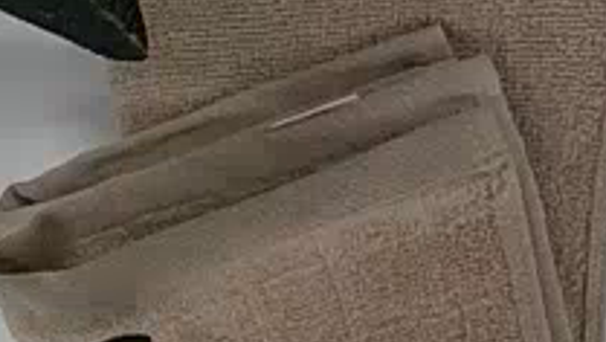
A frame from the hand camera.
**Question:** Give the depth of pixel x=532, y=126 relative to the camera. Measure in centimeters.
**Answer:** It's about 20.3 cm away.

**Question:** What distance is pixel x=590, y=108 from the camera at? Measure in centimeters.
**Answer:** Depth: 20.0 cm.

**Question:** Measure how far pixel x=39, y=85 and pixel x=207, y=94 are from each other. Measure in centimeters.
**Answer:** It comes to 6.4 cm.

